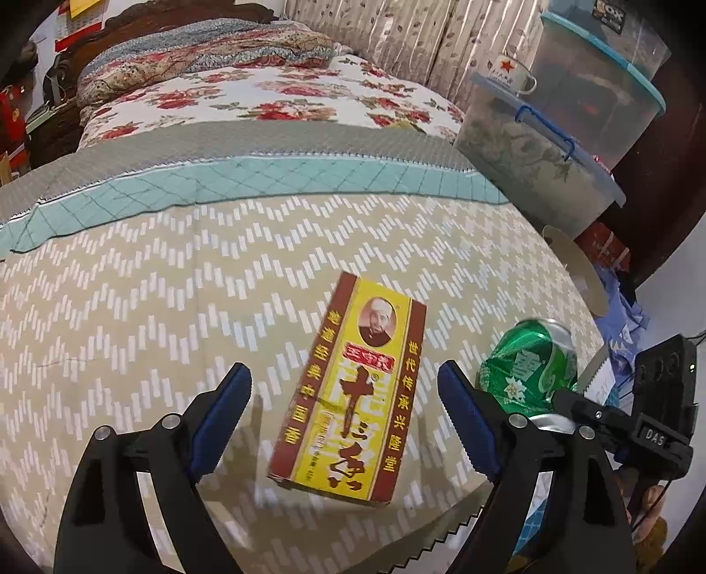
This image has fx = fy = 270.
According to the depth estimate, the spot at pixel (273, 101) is 596 mm from the camera.
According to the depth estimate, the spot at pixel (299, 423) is 130 mm from the camera.
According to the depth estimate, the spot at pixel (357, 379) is 152 mm from the camera.
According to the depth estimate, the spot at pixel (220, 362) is 138 mm from the camera.
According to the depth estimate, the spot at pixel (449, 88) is 989 mm from the camera.
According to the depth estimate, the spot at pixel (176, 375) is 125 mm from the camera.
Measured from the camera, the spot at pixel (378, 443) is 134 mm away.
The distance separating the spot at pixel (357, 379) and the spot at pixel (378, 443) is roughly 40 mm.
